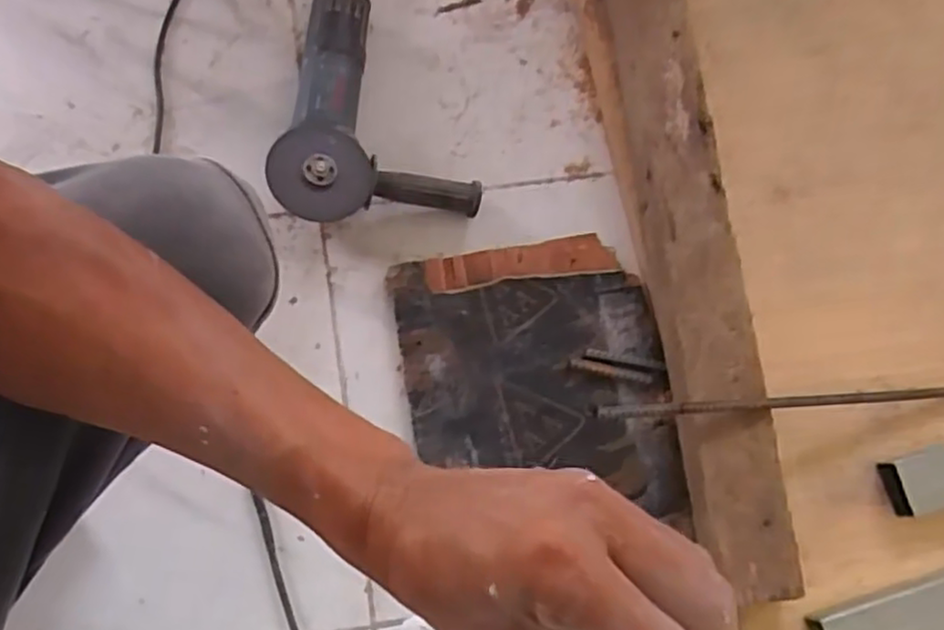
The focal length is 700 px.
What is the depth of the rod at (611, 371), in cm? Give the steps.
Edges: (569, 362), (653, 381)
Physical span: about 8.4 cm
Span in the image = sqrt((653 - 569)^2 + (381 - 362)^2) = 86 px
Distance = focal length * physical span / span in the image = 700 * 8.4 / 86 = 68.4 cm
